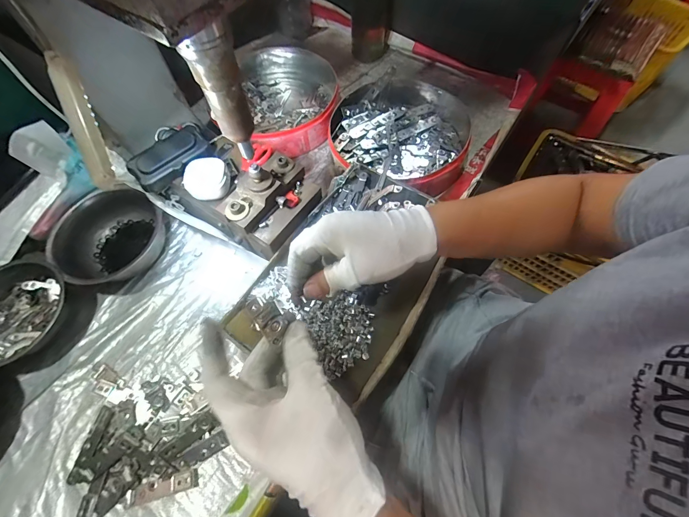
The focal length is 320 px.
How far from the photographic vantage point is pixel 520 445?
27.0 centimetres

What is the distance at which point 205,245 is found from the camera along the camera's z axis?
52.1cm

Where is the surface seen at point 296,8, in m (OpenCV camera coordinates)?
(-0.110, -0.579, 0.739)

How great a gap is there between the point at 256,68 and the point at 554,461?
78.2 centimetres

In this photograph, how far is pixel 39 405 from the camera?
16.26 inches

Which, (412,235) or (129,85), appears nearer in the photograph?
(412,235)

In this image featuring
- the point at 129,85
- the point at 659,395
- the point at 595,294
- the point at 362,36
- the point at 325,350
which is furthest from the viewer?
the point at 362,36

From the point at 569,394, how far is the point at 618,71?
1.224m

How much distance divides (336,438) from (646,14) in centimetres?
172.4

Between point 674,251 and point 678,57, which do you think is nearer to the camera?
point 674,251

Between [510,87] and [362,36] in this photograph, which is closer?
[510,87]

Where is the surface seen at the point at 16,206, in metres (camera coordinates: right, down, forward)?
(-0.477, -0.075, 0.463)

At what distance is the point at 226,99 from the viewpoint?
286 mm

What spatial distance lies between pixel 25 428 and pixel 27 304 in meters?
0.164

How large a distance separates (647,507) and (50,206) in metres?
0.705

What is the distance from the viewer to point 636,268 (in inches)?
9.86

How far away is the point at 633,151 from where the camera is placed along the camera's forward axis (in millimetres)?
1014

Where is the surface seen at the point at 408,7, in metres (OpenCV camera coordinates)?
(0.147, -0.578, 0.735)

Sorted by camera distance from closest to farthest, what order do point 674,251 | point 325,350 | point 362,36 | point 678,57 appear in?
point 674,251
point 325,350
point 362,36
point 678,57

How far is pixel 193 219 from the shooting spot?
47.9cm

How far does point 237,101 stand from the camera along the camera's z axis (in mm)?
294

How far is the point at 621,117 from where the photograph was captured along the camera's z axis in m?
1.815

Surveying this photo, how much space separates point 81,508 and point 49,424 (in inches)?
4.46
